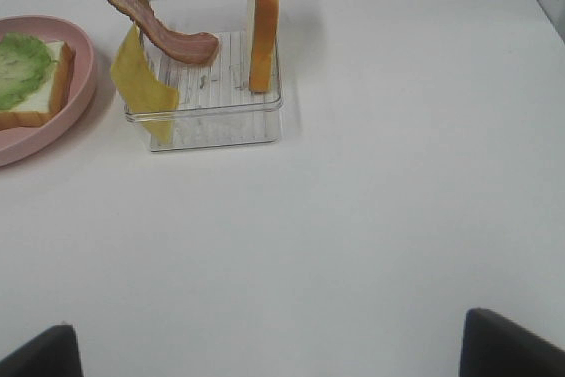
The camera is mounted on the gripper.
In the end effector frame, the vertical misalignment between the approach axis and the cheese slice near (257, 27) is 0.07 m up.
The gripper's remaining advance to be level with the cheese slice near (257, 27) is 0.36 m.
